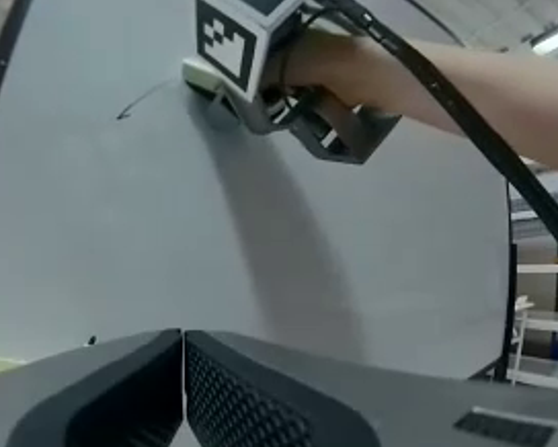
Prompt: Is pixel column 267, row 23 or pixel column 456, row 29 the nearer one?
Response: pixel column 267, row 23

Prompt: Looking at this photo, what's the depth of pixel column 37, row 242 in centimetres? No need to be exact.
Response: approx. 22 cm

Prompt: How far is pixel column 302, row 242 from me, looking through this camera in centimetres? No need to be exact.
Response: approx. 40 cm

Prompt: how far away is pixel column 302, row 242 from pixel column 37, row 242
[centimetres] No need to be exact.
Response: approx. 30 cm

Prompt: Tell me the distance from the camera to pixel column 23, row 60. [centimetres] No need to be exact.
Response: approx. 21 cm

